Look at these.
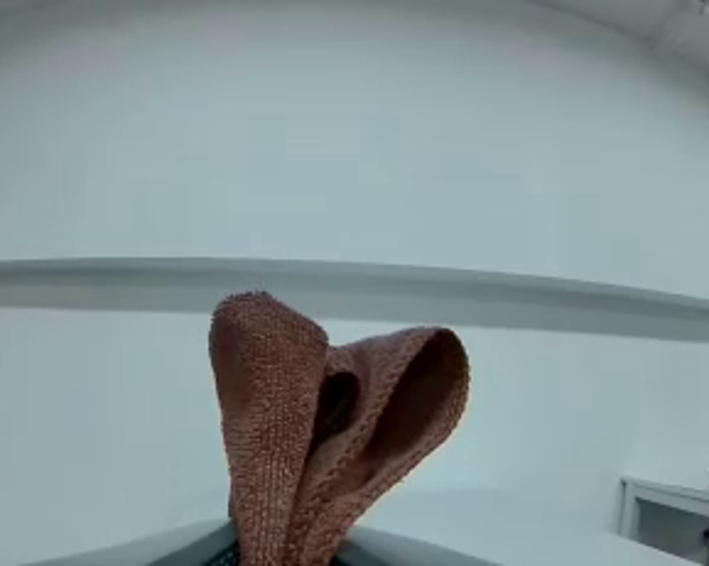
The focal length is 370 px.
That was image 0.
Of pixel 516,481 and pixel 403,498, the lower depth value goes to pixel 403,498.
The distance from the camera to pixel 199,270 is 117 centimetres.
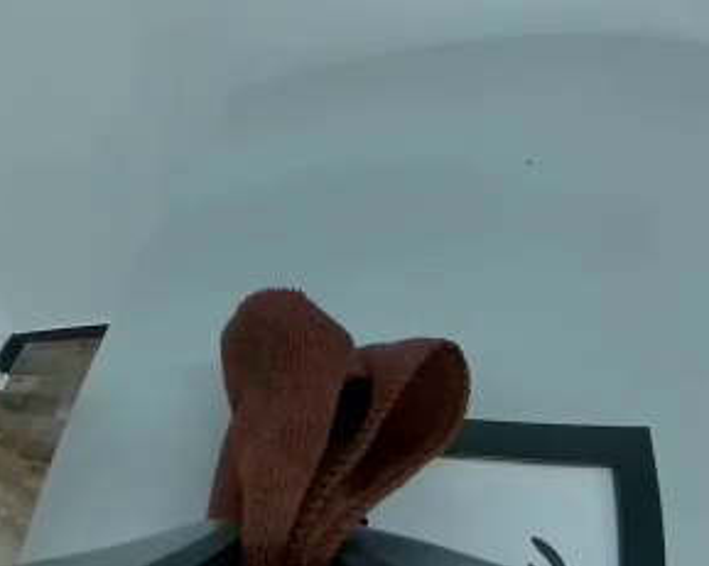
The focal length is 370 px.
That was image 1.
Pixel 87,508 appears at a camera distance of 13 centimetres.
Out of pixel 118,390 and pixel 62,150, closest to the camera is pixel 118,390.
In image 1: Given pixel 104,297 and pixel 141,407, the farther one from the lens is pixel 104,297.
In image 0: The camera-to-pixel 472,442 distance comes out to 116 centimetres.
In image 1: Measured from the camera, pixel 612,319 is 16 centimetres away.
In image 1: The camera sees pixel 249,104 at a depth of 53 centimetres.
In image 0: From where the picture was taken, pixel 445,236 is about 124 centimetres away.
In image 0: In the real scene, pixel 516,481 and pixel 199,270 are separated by 131 centimetres, point to point.
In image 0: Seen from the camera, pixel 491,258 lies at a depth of 124 centimetres.
